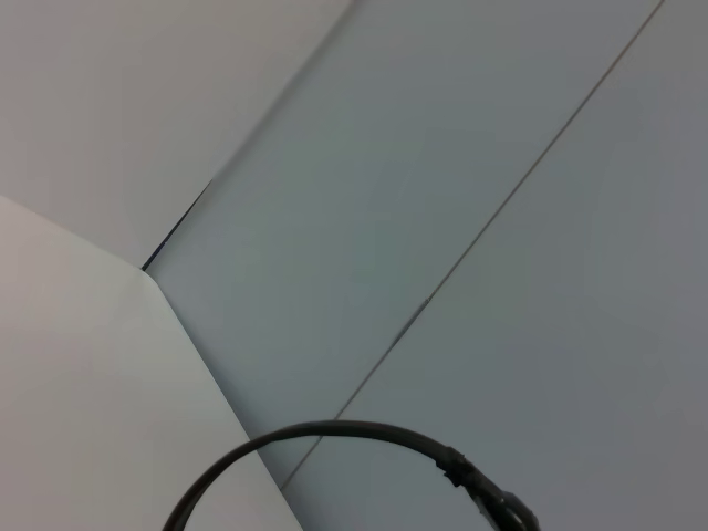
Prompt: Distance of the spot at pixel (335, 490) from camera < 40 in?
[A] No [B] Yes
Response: [B] Yes

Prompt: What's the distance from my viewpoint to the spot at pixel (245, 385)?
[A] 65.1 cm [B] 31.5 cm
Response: [A] 65.1 cm

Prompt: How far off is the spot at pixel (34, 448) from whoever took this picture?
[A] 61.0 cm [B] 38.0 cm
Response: [B] 38.0 cm

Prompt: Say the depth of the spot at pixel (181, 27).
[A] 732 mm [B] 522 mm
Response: [A] 732 mm

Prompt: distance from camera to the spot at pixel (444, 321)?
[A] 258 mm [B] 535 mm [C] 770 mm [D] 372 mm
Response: [B] 535 mm

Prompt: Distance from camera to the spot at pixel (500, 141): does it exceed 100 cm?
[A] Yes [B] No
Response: [B] No

